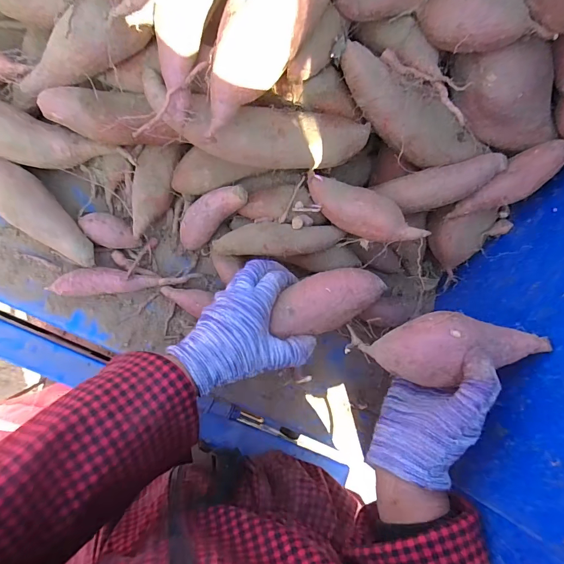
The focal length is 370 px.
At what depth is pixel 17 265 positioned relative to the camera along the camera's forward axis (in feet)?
1.398

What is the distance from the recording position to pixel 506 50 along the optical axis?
33.0 centimetres

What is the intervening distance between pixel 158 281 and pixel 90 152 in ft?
0.528

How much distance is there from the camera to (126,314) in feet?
1.454

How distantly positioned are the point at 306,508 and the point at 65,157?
0.451 meters

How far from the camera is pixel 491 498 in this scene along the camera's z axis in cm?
29.3

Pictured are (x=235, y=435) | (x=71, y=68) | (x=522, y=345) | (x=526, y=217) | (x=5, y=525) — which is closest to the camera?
(x=5, y=525)

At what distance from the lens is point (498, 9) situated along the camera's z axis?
0.301 metres

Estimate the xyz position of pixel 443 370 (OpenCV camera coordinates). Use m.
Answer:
(0.129, 0.070, 0.293)

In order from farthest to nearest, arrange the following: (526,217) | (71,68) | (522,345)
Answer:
(526,217) → (71,68) → (522,345)

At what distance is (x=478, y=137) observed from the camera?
1.288ft

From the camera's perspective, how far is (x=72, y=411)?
253 millimetres

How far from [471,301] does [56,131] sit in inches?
19.69

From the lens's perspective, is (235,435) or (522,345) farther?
(235,435)

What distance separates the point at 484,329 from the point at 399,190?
176mm

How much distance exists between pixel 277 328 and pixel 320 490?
0.586ft

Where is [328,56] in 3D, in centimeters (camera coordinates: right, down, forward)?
(4.4, -21.7, 35.4)

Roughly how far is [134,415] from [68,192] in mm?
330

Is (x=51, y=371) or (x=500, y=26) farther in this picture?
(x=51, y=371)

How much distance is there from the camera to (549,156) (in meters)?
0.359

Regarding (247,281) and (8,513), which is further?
(247,281)

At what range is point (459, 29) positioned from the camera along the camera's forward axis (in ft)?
1.032

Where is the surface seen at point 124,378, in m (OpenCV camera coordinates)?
(-0.122, 0.074, 0.284)
